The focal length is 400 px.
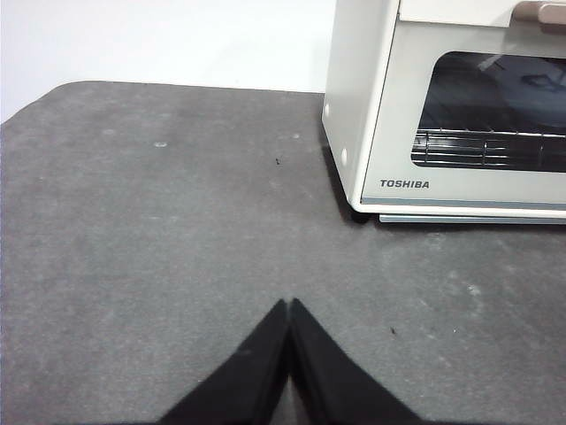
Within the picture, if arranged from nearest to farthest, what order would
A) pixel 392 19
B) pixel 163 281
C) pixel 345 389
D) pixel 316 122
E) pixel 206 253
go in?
pixel 345 389 < pixel 392 19 < pixel 163 281 < pixel 206 253 < pixel 316 122

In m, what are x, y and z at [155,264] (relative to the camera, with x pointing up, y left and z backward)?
(-0.040, 0.104, -0.310)

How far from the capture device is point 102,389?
8.78 inches

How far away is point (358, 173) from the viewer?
1.072 feet

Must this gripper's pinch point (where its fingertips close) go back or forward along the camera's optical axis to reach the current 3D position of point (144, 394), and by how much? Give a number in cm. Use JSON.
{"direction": "forward", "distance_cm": 9.9}

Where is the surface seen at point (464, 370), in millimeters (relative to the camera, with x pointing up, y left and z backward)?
(-97, -108, -249)

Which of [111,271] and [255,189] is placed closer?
[111,271]

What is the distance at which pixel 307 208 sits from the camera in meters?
0.392

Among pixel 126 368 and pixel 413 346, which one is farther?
pixel 413 346

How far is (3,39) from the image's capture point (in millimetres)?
629

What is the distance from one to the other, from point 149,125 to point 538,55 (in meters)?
0.440

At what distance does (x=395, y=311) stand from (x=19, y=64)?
0.703 meters

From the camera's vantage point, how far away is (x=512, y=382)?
9.60 inches

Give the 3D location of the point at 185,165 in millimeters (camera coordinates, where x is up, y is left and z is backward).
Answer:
(53, 117, -449)

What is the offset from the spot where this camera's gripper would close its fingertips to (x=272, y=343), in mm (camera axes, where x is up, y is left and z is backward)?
(0, 5, 31)

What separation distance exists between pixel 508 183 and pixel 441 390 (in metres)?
0.190

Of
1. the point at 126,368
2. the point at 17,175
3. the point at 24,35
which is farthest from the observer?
the point at 24,35

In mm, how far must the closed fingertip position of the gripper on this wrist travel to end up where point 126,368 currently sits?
159

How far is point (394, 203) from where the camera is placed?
1.128 ft

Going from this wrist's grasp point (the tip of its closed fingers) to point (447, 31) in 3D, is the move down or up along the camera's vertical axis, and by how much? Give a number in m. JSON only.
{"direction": "up", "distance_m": 0.149}

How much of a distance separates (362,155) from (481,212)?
0.401 ft

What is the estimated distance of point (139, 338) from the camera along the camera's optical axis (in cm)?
25.2

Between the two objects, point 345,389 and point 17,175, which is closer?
point 345,389

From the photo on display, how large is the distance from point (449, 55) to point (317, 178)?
0.199m

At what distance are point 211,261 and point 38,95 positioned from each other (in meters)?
0.566

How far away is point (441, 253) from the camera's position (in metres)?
0.345

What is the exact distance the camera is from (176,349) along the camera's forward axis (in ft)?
0.811
